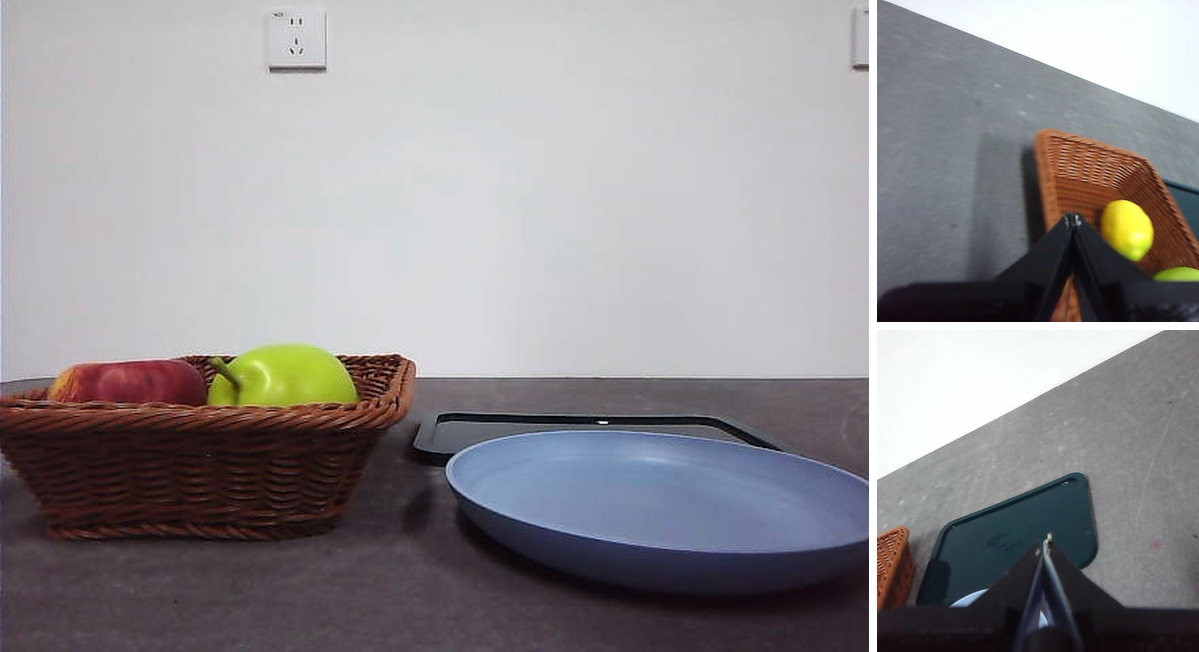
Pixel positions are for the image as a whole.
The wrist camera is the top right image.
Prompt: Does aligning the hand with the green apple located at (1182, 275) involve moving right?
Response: Yes.

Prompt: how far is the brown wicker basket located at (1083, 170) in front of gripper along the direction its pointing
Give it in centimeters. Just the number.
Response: 28.7

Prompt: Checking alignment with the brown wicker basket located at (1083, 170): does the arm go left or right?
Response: right

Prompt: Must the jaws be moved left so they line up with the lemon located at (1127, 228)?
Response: No.

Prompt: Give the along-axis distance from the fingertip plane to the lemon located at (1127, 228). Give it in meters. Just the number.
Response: 0.169

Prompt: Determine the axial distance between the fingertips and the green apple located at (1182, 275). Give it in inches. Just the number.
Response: 4.8

